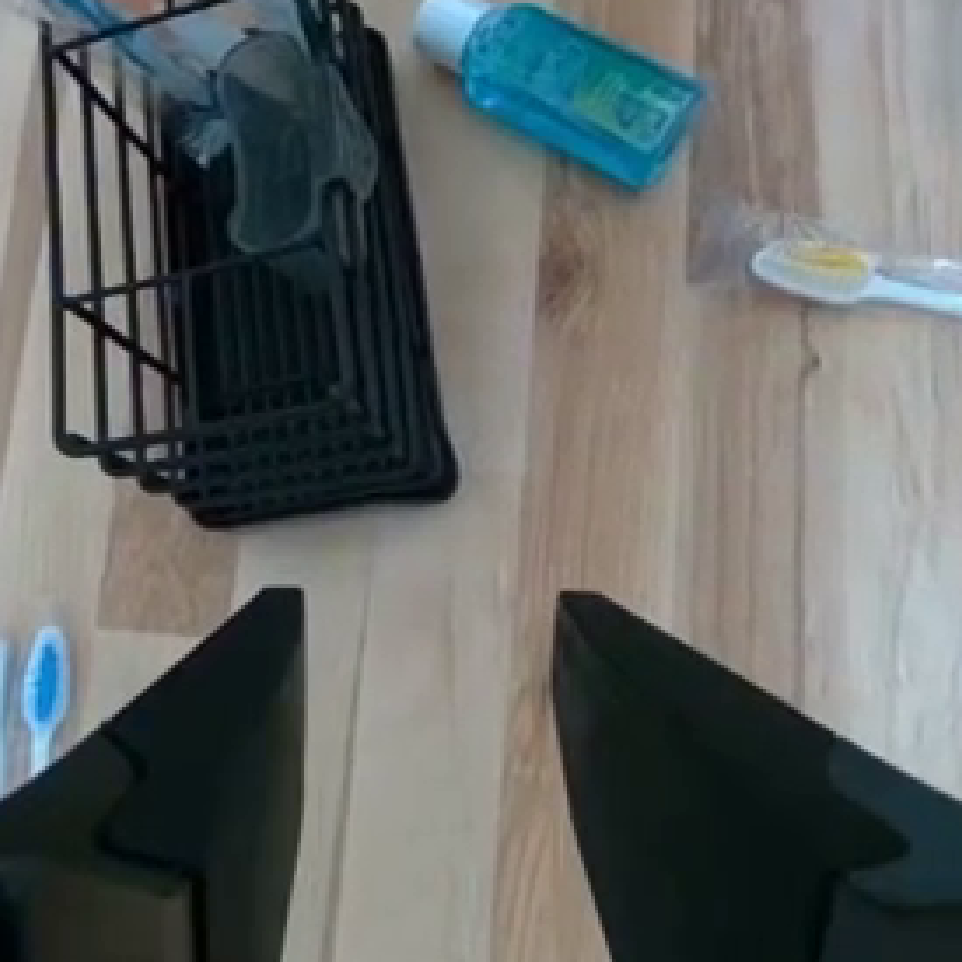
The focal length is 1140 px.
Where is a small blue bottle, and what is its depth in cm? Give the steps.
Position in the image: (575, 89)
Edge pixels: (422, 14), (679, 142)
Size in pixels = √((679 − 422)² + (142 − 14)²) = 287 px
Physical size ≈ 9.2 cm
Distance from the camera = focal length × physical size ÷ size in pixels = 1140 × 9.2 ÷ 287 = 36.5 cm
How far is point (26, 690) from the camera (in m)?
0.352
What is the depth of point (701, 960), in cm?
7.2
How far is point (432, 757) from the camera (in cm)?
32.3
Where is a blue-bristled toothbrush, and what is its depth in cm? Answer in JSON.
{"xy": [47, 697], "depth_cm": 35.3}
